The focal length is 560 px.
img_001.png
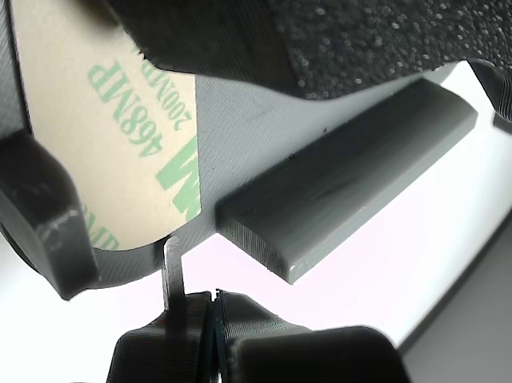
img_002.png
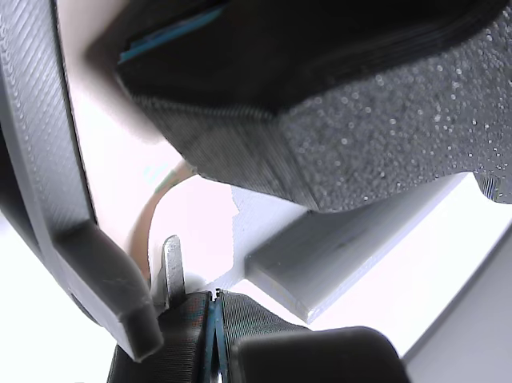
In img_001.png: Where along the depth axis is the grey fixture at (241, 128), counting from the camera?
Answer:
107 millimeters.
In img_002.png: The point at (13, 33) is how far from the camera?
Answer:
61 millimeters.
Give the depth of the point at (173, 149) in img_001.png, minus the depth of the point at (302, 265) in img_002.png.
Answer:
-38 millimeters.
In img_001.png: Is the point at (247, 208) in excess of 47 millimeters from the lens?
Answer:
Yes.
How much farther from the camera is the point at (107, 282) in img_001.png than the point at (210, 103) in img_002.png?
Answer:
36 millimeters.
